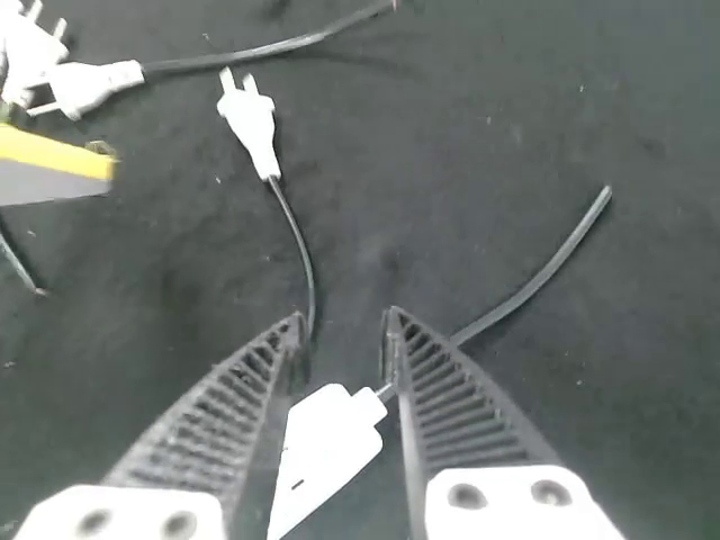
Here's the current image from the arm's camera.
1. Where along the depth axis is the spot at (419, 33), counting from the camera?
25.1 centimetres
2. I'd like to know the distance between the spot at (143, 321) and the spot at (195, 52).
13.6 centimetres
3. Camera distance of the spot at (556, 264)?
20.5 centimetres
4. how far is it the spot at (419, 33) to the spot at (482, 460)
22.0 centimetres
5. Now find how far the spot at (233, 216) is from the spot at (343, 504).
12.1 centimetres
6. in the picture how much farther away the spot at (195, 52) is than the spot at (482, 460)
16.5 centimetres
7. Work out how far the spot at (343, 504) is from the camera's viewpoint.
17.6 centimetres
